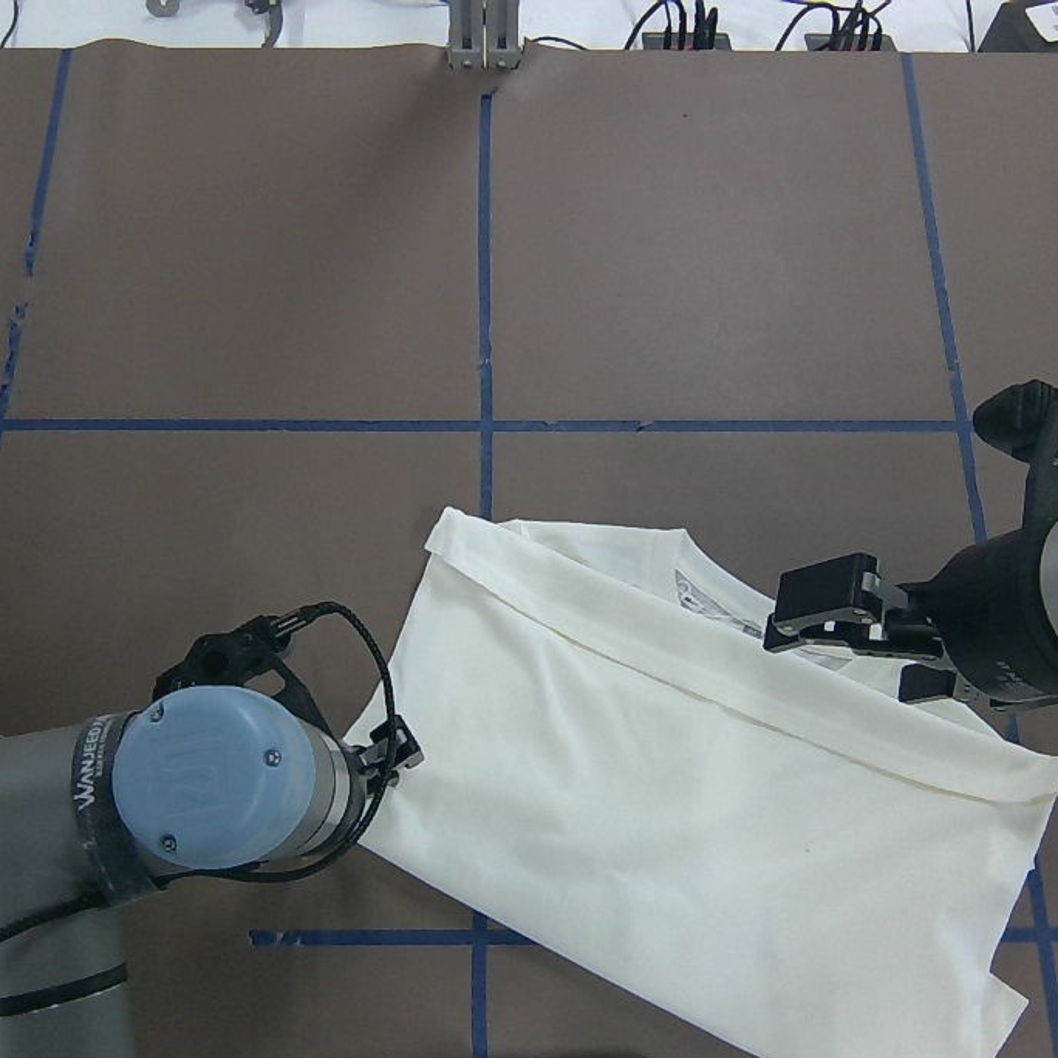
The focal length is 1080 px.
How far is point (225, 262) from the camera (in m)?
0.95
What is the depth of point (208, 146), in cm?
99.7
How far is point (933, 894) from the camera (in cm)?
74.7
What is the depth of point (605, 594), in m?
0.83
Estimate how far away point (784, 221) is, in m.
0.98
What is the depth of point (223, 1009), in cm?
73.8
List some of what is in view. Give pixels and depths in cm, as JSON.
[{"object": "aluminium frame post", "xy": [481, 34], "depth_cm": 98.9}]
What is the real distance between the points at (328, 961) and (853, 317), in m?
0.67
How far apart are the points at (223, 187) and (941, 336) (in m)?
0.65
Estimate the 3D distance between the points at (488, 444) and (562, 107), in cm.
36.4
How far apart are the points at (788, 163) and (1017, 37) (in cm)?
33.3
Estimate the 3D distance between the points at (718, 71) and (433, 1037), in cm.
88.1
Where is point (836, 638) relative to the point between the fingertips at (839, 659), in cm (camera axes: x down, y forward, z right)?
-1.7, -6.4, -2.1
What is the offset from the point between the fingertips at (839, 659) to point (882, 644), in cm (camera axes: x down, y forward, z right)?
-1.5, -8.2, -0.4
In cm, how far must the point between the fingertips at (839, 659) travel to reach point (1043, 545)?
18.0
